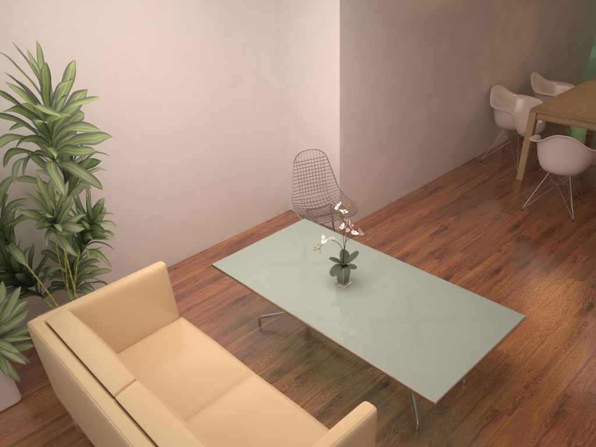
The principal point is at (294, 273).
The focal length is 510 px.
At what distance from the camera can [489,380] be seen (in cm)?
337

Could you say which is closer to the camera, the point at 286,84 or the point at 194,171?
the point at 194,171

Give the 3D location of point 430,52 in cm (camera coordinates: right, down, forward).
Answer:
(135, -218, 507)

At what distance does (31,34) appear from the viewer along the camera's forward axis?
3266 millimetres

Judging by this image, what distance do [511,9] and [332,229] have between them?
3.35 m

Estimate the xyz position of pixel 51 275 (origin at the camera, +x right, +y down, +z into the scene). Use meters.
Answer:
(-1.88, 0.02, 3.97)

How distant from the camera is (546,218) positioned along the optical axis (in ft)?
16.9

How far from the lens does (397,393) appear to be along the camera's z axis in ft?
10.9

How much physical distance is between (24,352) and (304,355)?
2083 mm

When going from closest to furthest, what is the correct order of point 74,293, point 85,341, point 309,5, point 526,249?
point 85,341 < point 74,293 < point 309,5 < point 526,249

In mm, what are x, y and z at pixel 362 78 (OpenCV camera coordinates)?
(605, -1718, 4522)

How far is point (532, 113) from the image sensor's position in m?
5.50

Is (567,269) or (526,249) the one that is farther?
(526,249)

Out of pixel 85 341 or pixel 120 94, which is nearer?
pixel 85 341

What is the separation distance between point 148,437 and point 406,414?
1673 millimetres

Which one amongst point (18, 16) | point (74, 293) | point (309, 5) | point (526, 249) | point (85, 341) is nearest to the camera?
point (85, 341)

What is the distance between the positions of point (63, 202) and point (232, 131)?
2110mm

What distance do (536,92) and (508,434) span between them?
5042mm

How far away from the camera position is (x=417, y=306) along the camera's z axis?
3154mm

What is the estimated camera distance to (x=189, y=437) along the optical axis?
2.07 meters

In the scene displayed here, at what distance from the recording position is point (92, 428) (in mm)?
2628

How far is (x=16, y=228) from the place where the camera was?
365 centimetres

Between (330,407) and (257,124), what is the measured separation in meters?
2.80
